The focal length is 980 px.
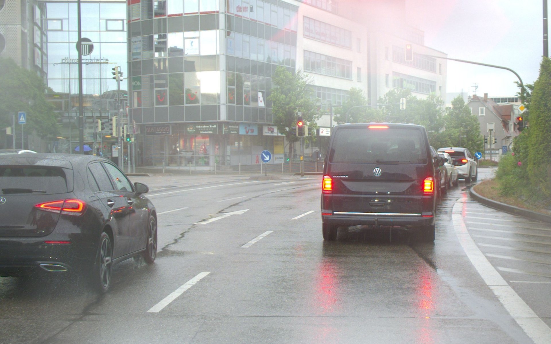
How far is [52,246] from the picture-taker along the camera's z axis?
9126mm

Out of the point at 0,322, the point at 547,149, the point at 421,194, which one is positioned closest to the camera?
the point at 0,322

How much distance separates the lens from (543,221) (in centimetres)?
2125

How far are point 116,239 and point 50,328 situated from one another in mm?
1022

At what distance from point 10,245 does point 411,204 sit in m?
7.68

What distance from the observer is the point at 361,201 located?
606 inches

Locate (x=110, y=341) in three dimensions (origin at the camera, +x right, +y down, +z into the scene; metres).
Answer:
(-1.28, 1.35, 7.74)

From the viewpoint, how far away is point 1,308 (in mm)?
9149

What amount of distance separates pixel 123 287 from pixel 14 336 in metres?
1.54

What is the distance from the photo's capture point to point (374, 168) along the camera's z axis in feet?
50.4

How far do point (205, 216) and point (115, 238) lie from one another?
12.1 m

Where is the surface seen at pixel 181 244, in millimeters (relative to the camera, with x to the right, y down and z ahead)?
(-1459, 1193, 15612)

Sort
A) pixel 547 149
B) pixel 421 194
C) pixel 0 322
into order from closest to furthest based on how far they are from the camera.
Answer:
pixel 0 322 → pixel 421 194 → pixel 547 149

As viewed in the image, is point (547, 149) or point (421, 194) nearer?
point (421, 194)

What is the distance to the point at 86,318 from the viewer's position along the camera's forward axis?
29.7 ft

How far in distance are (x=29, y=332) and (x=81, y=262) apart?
0.79 m

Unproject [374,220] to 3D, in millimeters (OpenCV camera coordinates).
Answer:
(1575, 814, 15422)

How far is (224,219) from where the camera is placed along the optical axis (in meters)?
20.5

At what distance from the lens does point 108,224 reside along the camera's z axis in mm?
9270

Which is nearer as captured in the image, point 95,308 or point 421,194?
point 95,308

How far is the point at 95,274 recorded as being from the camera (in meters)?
9.44

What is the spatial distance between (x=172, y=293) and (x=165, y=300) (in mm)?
327
